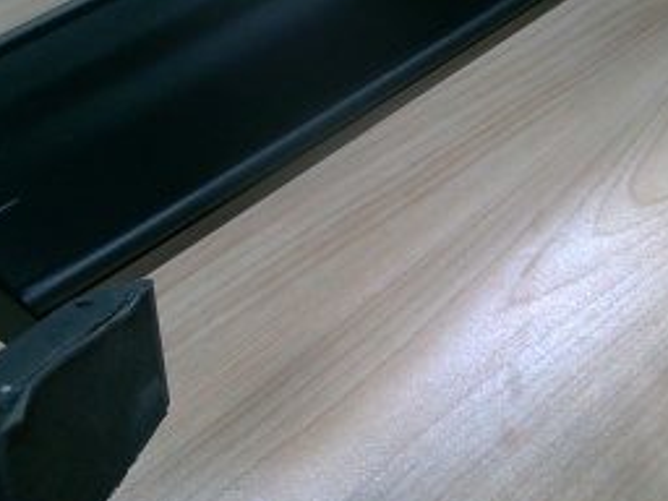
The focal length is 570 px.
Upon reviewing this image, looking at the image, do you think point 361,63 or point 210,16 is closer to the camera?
point 361,63

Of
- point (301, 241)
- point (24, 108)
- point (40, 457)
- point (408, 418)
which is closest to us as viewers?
point (40, 457)

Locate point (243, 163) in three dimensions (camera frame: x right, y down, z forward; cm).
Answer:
(-3.6, -3.5, 23.2)

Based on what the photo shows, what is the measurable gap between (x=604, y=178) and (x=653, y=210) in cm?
2.2

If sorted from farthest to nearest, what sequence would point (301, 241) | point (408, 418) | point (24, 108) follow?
point (24, 108) > point (301, 241) > point (408, 418)

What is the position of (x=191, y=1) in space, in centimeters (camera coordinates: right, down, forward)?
(-8.3, -14.6, 34.4)

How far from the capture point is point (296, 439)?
16.5cm

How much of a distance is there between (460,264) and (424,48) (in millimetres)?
115

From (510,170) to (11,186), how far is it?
0.694 feet

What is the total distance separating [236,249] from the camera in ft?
0.734

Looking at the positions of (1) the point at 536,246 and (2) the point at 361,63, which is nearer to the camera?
(1) the point at 536,246

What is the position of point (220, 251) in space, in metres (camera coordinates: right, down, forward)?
(-0.044, 0.001, 0.225)

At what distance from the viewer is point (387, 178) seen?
22.9 centimetres

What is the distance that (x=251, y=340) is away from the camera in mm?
194

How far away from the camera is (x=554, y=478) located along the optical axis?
5.47 inches

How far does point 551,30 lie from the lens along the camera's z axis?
0.270 metres

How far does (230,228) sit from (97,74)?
142 mm

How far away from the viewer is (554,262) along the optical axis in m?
0.183

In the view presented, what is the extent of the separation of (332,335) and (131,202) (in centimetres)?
10.2

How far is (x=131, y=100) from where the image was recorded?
0.283m

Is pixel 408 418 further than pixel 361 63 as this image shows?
No

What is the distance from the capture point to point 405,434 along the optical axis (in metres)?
0.158

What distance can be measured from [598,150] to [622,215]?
0.035m
